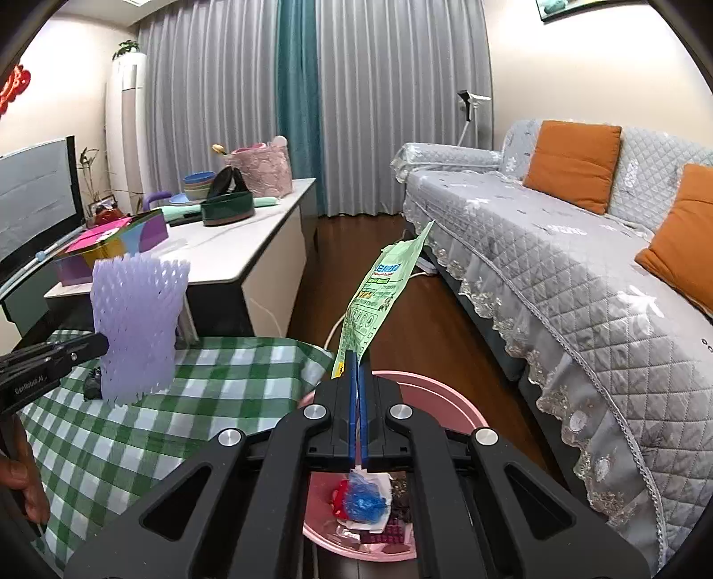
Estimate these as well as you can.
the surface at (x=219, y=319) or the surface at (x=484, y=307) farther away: The surface at (x=484, y=307).
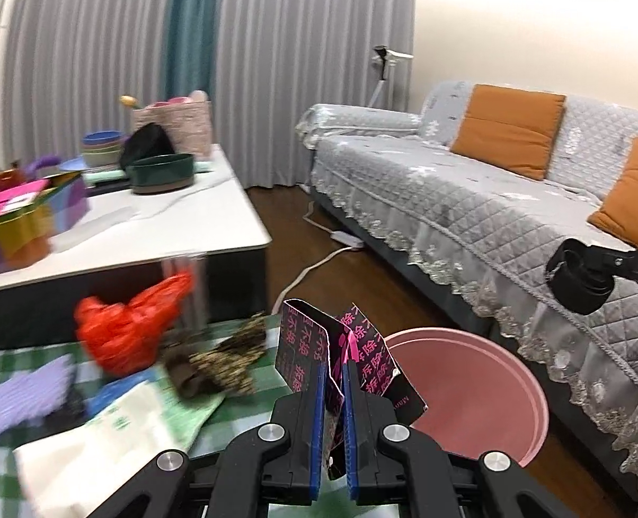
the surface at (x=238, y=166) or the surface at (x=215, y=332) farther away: The surface at (x=238, y=166).
